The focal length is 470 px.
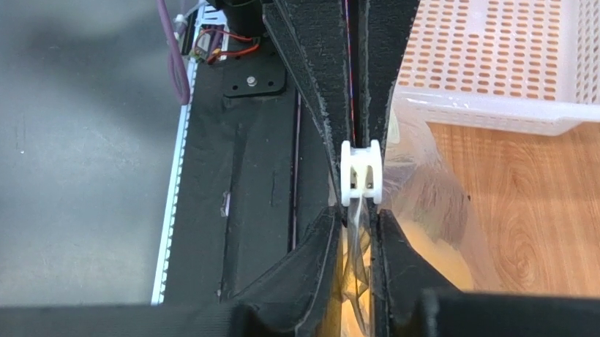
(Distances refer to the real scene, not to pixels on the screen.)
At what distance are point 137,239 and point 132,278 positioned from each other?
3.8cm

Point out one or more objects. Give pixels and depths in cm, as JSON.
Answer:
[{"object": "slider", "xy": [361, 172], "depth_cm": 12.0}]

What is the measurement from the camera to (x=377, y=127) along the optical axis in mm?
117

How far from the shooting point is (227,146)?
0.50 metres

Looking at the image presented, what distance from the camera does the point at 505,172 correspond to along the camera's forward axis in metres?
0.42

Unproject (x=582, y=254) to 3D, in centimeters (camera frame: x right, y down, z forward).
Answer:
(23.7, 7.2, 37.0)

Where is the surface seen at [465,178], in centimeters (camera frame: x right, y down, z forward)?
(15.4, 1.0, 42.4)

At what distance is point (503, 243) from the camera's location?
15.39 inches

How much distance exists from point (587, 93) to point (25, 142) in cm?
59.6

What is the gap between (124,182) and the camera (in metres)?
0.52

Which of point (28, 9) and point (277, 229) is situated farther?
point (28, 9)

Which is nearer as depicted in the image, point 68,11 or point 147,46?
point 147,46

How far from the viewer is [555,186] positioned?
1.307 feet

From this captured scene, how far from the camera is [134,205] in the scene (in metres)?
0.50

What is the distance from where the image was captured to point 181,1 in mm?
607

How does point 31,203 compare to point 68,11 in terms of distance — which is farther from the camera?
point 68,11

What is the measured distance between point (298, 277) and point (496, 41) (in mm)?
454

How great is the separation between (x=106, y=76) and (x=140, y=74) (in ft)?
0.15
